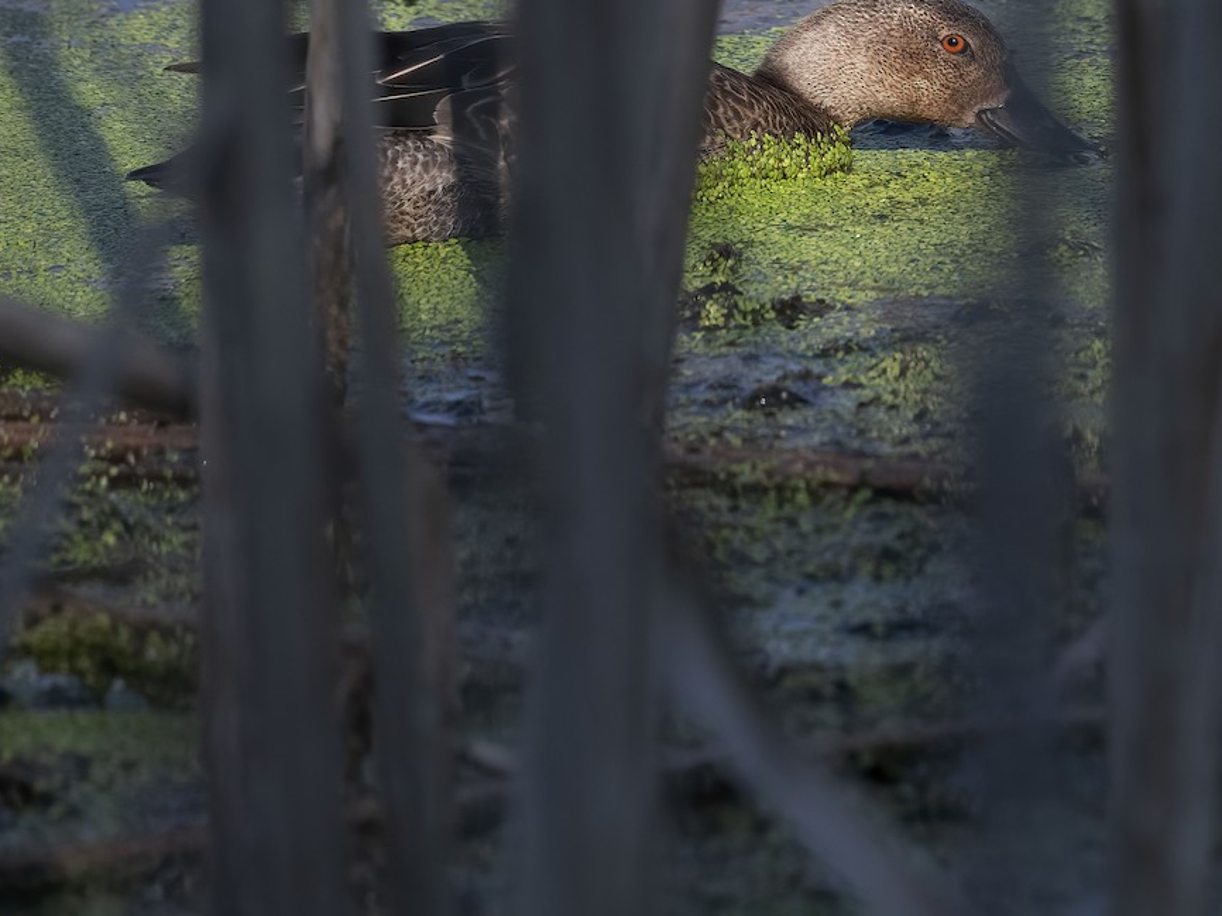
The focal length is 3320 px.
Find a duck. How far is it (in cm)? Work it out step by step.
Location: (771, 100)
Edges: (127, 175), (1008, 67)
Span in the image = √((1008 − 127)² + (175 − 67)²) = 888 px
Real span ≈ 35.0 cm
Depth = focal length × real span ÷ span in the image = 3320 × 35.0 ÷ 888 = 130.9 cm
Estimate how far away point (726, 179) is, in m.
1.298
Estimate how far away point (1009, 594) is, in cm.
68.1
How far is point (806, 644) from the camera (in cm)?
91.9
